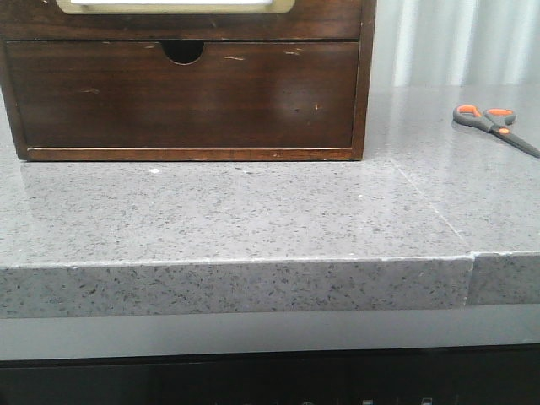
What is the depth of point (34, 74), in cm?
38.9
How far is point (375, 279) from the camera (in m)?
0.26
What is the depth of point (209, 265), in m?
0.26
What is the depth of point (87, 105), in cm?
40.1
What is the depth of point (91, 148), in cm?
41.7
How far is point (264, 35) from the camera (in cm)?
37.4
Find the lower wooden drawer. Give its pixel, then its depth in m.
(67, 95), 0.397 m
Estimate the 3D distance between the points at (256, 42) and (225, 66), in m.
0.04
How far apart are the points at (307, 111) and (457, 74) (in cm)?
60.8
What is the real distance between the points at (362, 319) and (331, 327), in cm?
2.3
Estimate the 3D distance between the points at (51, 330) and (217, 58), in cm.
26.2
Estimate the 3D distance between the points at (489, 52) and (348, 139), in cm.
69.5
